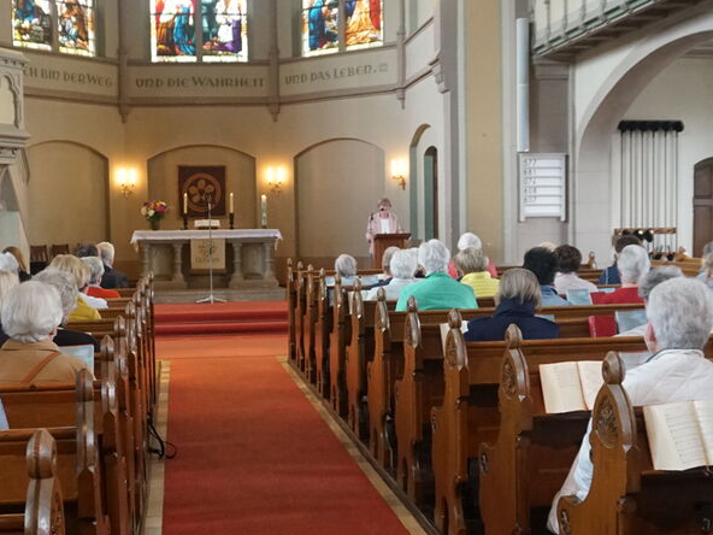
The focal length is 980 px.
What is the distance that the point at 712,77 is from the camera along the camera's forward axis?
14.6m

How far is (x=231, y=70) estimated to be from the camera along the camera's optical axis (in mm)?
17743

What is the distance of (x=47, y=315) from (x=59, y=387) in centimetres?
34

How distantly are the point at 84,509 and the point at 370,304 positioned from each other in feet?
11.5

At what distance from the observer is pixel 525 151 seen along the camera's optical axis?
484 inches

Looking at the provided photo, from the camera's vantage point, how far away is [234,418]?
6.61 meters

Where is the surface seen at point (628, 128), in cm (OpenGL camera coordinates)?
(386, 198, -1436)

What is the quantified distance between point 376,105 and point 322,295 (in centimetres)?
986

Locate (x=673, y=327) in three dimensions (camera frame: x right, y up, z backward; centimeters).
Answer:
(92, -17, -291)

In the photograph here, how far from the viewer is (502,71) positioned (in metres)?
12.6

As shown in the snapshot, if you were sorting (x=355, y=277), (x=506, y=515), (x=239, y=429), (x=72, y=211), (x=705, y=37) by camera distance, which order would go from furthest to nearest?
(x=72, y=211), (x=705, y=37), (x=355, y=277), (x=239, y=429), (x=506, y=515)

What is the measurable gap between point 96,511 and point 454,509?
188 cm

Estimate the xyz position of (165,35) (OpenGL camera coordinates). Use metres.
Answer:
(-3.46, 4.19, -17.74)

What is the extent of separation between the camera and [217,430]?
6244 mm

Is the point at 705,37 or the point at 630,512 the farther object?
the point at 705,37

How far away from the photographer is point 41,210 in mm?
15921

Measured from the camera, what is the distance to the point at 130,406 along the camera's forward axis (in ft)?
14.0

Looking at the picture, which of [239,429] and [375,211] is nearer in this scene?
[239,429]

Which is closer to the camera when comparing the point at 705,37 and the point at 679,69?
the point at 705,37

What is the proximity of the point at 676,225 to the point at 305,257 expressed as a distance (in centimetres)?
644

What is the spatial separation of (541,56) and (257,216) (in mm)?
6991

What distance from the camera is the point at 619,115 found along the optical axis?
1180 centimetres

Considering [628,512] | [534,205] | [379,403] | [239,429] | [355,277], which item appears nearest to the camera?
[628,512]
